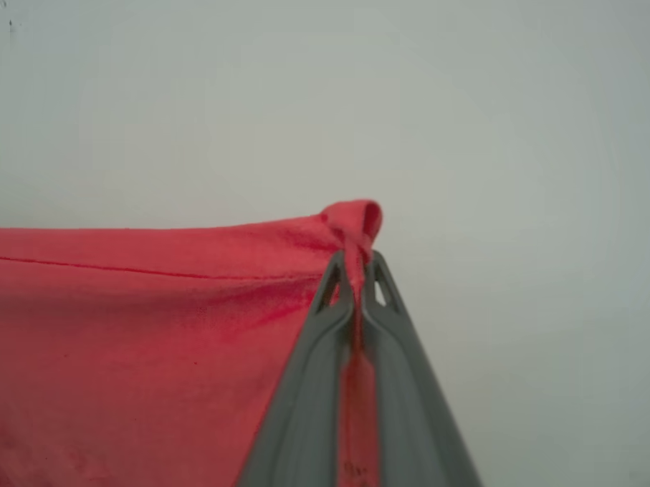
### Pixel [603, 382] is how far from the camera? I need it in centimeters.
31.7 centimeters.

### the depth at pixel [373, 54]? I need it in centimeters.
30.3 centimeters.

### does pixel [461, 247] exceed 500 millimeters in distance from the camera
No.

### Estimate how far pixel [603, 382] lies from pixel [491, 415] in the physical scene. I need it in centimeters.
11.3 centimeters.

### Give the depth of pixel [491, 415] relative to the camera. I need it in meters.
0.349 meters.

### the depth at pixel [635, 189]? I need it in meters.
0.266 meters.

